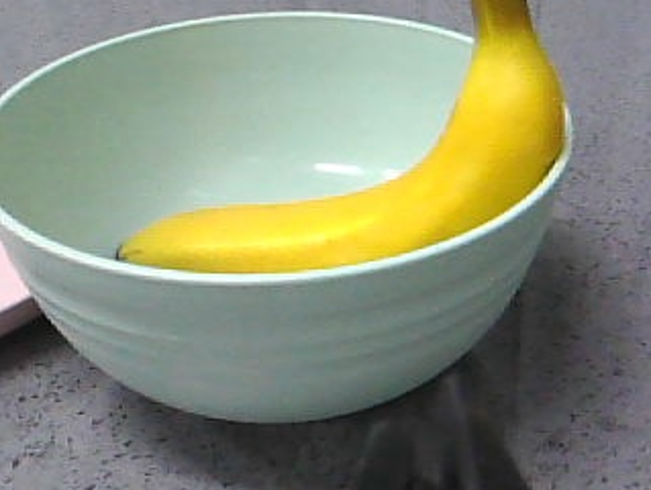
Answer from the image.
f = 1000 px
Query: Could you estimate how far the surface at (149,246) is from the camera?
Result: 382 mm.
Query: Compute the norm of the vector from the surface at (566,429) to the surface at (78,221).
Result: 195 mm.
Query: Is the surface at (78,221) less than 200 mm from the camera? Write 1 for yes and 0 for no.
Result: 0
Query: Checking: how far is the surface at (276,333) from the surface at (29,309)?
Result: 148 mm.
